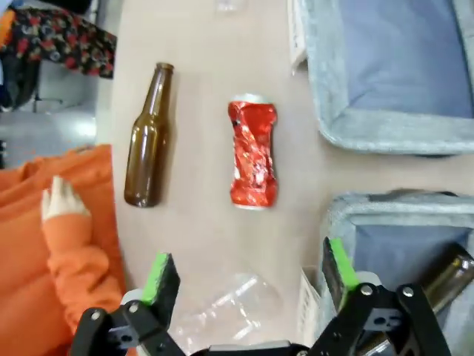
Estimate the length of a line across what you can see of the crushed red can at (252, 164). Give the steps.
Real size ≈ 12.4 cm
Opposite edges: (252, 94), (253, 208)
Size in the image = √((253 - 252)² + (208 - 94)²) = 114 px
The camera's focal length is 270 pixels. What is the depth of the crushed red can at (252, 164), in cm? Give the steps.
Depth = focal length × real size / size in the image = 270 × 12.4 / 114 = 29.4 cm
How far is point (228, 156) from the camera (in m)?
0.341
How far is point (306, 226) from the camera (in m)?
0.316
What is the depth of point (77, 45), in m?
0.863
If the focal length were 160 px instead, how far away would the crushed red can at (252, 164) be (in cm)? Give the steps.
Depth = focal length × real size / size in the image = 160 × 12.4 / 114 = 17.4 cm
